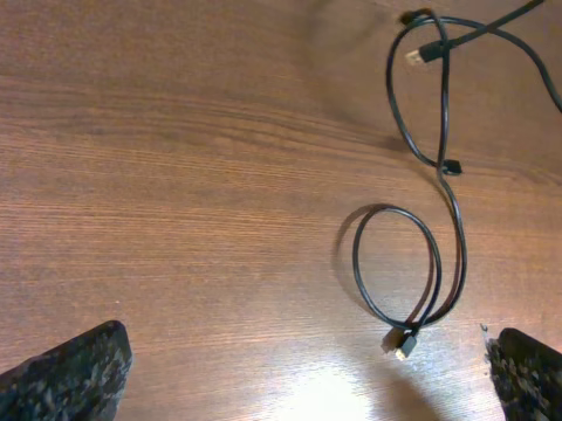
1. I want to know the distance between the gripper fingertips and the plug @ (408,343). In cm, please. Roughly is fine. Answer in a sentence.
The plug @ (408,343) lies roughly 33 centimetres from the fingertips.
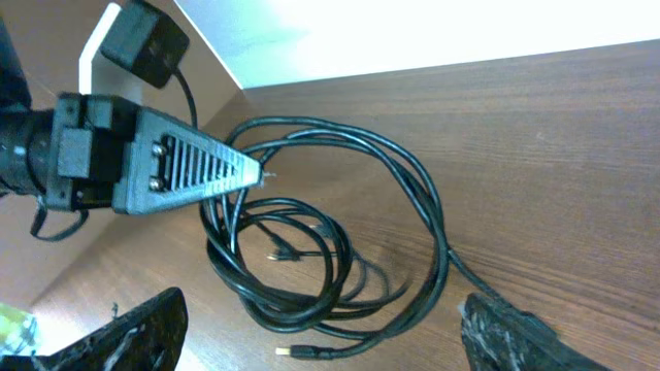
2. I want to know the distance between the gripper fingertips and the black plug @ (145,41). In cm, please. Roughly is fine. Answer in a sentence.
The black plug @ (145,41) lies roughly 20 centimetres from the fingertips.
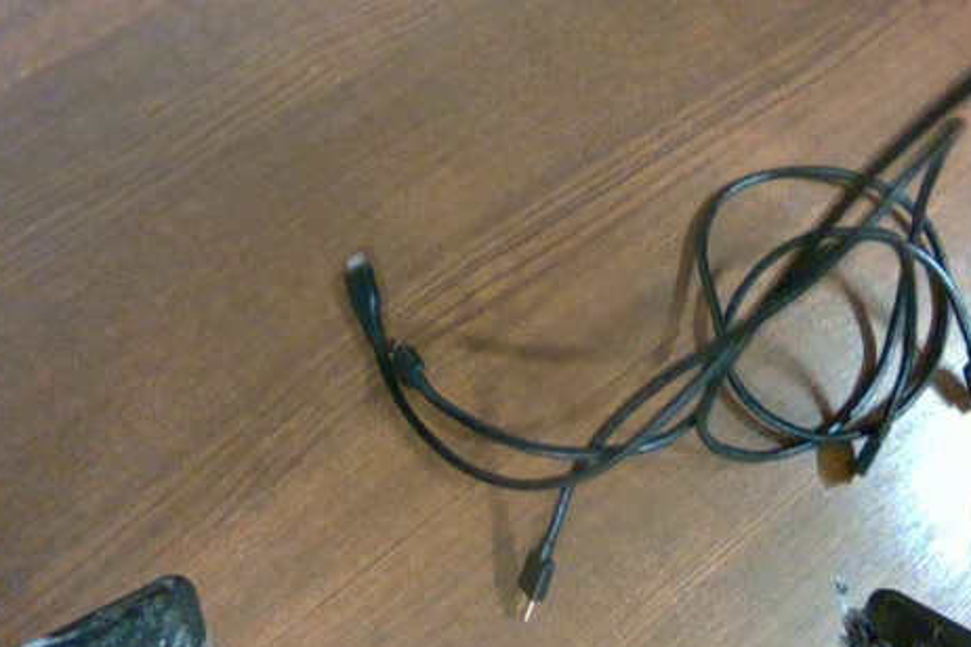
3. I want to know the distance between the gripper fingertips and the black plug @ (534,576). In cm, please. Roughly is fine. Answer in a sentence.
The black plug @ (534,576) lies roughly 24 centimetres from the fingertips.
